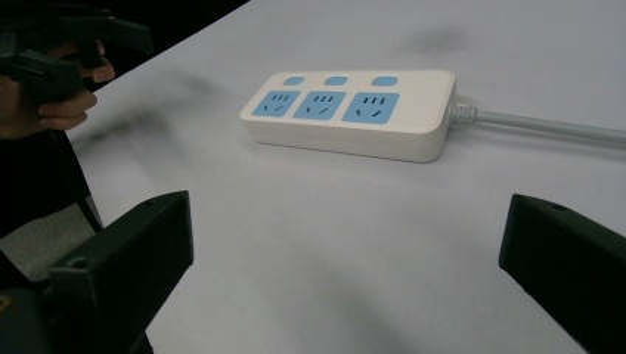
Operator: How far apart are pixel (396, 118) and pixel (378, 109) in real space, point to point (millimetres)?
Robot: The distance is about 17 millimetres.
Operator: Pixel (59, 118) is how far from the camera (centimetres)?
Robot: Somewhere near 32.3 centimetres.
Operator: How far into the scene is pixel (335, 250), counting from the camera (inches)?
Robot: 7.7 inches.
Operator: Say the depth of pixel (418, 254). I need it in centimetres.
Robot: It's about 17.9 centimetres away.
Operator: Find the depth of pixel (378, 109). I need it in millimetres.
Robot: Pixel (378, 109) sits about 226 millimetres away.
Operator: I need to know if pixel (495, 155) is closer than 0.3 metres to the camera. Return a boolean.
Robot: true
